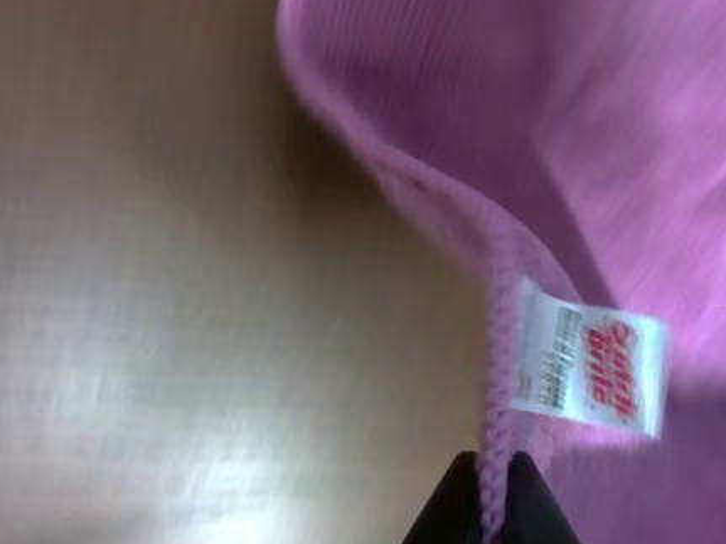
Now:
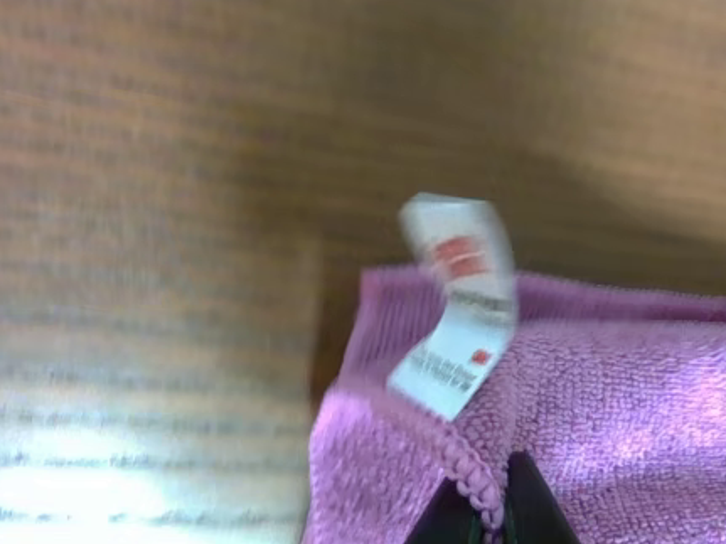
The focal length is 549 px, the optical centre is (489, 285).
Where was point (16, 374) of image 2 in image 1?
out of view
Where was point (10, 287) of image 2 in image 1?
out of view
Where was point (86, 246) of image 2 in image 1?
out of view
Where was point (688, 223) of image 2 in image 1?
out of view
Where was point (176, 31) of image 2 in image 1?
out of view
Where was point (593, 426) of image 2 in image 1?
out of view
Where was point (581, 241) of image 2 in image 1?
out of view
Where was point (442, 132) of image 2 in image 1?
out of view
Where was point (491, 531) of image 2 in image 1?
on the gripper
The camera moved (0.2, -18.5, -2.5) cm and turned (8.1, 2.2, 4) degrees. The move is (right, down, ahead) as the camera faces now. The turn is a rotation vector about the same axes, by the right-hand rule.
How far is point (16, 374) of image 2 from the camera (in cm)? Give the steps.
Match in image 1: out of view, so can't triangulate
Estimated depth ≈ 11.9 cm
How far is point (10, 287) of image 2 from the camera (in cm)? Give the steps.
Match in image 1: out of view, so can't triangulate
Estimated depth ≈ 11.8 cm
